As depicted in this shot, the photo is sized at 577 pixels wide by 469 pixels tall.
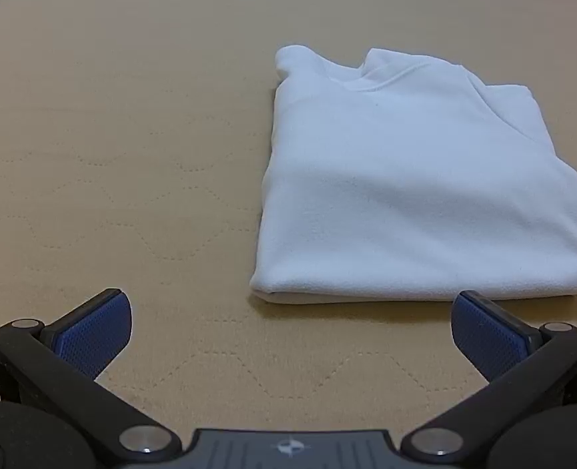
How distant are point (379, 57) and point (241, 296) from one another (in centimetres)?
28.4

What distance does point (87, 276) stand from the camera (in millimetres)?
309

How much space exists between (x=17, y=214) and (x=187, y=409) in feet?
0.681

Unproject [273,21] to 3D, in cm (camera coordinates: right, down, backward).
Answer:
(-2.0, -28.1, -61.2)

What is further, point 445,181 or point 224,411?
point 445,181

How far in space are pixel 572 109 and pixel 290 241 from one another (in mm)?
424

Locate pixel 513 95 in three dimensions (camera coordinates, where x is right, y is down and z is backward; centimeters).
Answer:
(20.2, -12.0, -39.8)

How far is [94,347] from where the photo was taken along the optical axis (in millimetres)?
114

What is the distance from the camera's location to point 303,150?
0.321 metres

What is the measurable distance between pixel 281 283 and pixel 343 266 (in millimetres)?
38

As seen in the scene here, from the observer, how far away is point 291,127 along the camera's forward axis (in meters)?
0.342

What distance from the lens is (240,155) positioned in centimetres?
40.5

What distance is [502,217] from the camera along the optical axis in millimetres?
301

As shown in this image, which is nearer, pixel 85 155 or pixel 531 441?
pixel 531 441

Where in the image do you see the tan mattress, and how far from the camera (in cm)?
(75,143), 40.7 cm

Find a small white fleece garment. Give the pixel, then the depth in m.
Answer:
[422, 183], 0.306 m

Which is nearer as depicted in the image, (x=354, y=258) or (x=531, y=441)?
(x=531, y=441)

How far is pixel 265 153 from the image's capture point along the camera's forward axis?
409 mm

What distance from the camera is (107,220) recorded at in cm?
34.6
